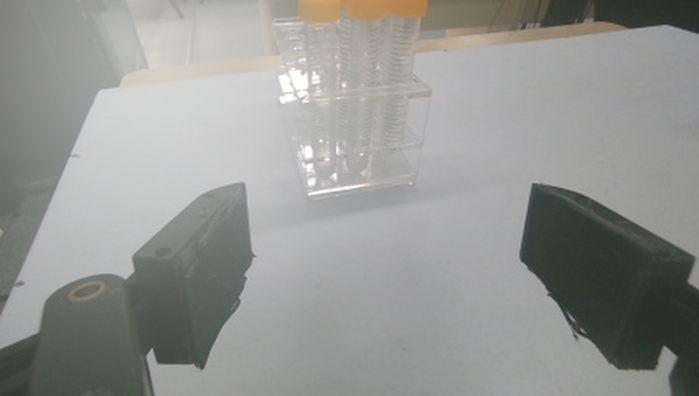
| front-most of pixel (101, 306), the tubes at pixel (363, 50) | Pixel (101, 306). |
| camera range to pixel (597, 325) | 7.6 centimetres. |
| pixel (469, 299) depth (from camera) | 18.7 centimetres. |
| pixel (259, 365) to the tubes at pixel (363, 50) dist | 16.6 centimetres. |
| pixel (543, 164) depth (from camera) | 28.0 centimetres. |
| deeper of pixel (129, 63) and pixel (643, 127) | Pixel (129, 63). |
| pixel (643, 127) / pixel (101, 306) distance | 41.7 centimetres. |
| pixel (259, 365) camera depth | 15.9 centimetres. |
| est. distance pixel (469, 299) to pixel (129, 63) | 168.9 centimetres. |
